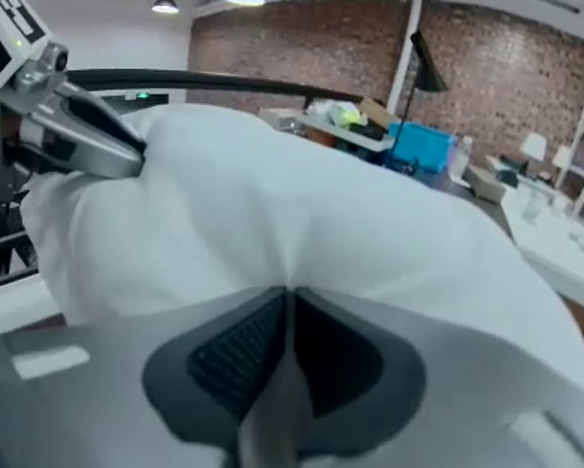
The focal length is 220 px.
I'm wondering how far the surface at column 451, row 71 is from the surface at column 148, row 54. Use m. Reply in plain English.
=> I'd say 6.40 m.
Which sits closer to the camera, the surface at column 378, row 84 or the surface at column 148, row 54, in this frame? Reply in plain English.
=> The surface at column 378, row 84 is nearer the lens.
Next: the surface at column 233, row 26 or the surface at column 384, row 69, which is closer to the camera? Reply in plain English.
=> The surface at column 384, row 69 is closer.
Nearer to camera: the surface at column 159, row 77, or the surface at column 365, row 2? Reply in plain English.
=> The surface at column 159, row 77 is the nearer one.
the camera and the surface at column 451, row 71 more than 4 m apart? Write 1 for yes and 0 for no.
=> 0
